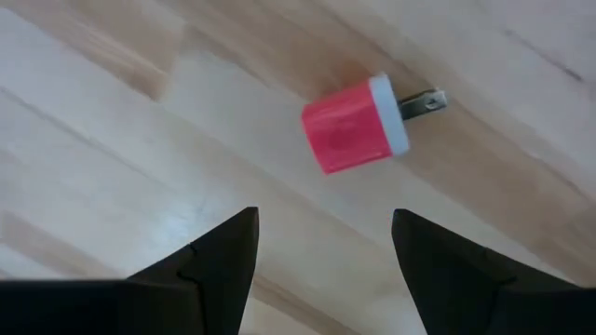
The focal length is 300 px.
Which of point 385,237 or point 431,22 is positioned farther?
point 385,237

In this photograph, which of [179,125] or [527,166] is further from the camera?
[179,125]

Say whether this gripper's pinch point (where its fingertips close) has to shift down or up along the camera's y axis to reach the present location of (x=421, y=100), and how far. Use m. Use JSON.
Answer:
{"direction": "up", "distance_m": 0.046}

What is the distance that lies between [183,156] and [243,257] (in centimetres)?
9.4

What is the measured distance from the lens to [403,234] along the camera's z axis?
96mm

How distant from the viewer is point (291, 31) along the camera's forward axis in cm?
12.4

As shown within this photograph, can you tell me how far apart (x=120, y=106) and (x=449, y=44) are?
6.09 inches

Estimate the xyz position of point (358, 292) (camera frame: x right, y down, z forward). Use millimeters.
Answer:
(37, 75, 183)

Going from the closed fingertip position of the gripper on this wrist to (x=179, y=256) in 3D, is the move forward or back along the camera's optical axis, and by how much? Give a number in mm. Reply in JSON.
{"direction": "back", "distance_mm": 40}

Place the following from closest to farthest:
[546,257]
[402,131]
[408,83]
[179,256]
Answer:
[179,256]
[402,131]
[408,83]
[546,257]

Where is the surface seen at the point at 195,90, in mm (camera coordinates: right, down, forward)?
(-49, -37, 143)

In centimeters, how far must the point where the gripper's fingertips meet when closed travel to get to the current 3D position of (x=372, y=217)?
5.6

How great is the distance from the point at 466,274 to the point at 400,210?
0.038m

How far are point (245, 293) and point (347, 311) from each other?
125mm

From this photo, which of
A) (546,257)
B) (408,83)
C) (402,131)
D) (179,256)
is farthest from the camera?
(546,257)

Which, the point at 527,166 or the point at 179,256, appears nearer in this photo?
the point at 179,256

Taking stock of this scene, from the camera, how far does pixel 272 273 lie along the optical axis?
0.189 metres

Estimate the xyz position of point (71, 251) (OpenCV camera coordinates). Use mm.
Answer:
(-162, 59, 215)

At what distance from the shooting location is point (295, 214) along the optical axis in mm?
165

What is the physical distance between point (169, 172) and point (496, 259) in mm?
154

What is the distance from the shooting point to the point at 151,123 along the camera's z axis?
0.156m

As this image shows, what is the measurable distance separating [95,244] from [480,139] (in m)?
0.240

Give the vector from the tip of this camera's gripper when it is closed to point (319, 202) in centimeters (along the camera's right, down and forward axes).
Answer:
(0.1, -0.1, 5.0)

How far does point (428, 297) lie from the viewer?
0.269ft

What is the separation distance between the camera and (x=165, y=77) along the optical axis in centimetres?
14.3

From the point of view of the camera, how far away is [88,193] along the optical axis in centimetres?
18.6

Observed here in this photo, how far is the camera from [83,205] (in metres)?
0.192
